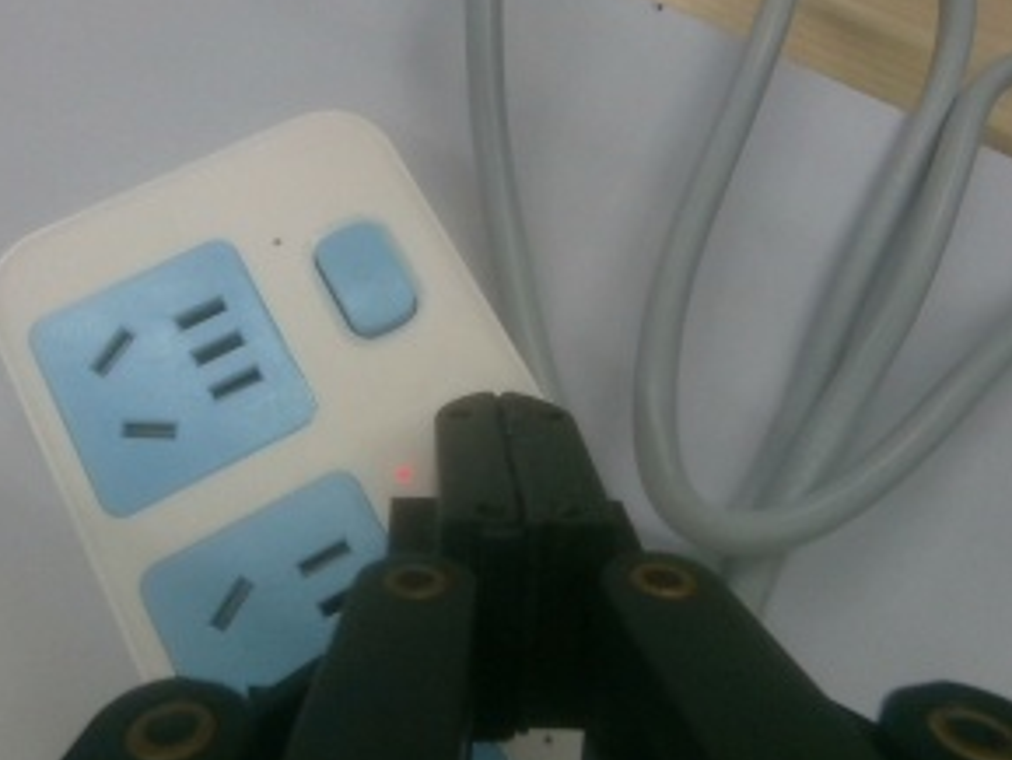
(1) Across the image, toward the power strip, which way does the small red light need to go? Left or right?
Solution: left
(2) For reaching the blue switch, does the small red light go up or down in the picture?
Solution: up
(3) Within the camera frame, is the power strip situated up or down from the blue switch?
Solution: down
